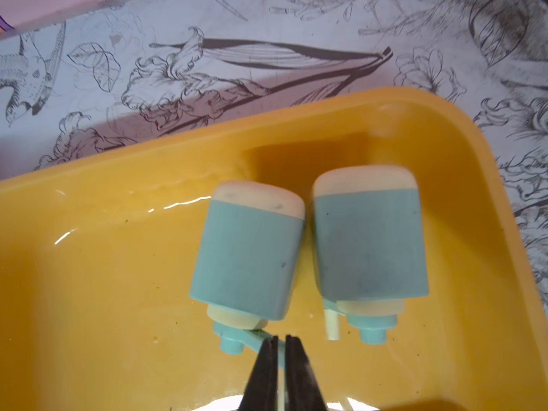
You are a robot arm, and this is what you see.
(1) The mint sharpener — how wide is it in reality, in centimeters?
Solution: 5.3 cm.
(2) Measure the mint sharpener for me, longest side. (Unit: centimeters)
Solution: 8.8 cm.
